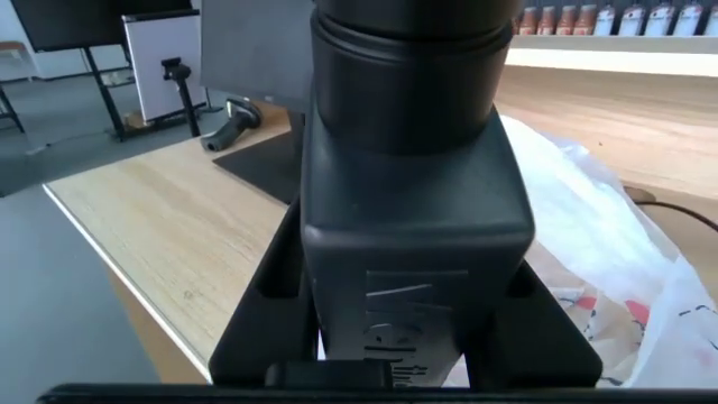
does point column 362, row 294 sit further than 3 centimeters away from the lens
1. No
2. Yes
2
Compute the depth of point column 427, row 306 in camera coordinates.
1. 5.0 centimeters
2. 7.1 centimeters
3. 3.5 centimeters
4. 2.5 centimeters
2
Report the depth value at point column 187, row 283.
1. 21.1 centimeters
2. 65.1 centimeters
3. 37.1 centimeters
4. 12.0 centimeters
3
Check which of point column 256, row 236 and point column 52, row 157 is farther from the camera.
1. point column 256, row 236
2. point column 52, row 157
2
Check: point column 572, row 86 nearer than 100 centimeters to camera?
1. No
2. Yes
2
